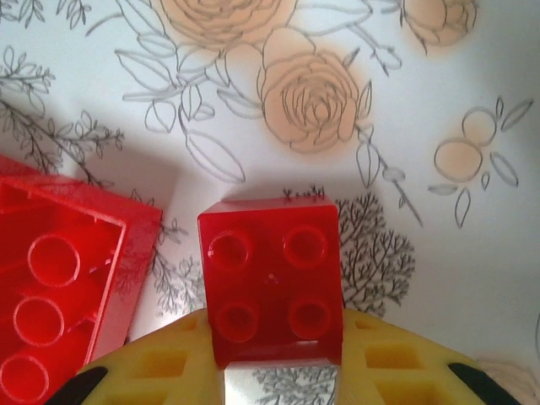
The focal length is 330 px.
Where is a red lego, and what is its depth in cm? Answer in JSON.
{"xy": [272, 280], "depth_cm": 7.5}
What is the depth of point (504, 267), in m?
0.091
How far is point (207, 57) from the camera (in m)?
0.090
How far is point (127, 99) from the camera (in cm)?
9.2
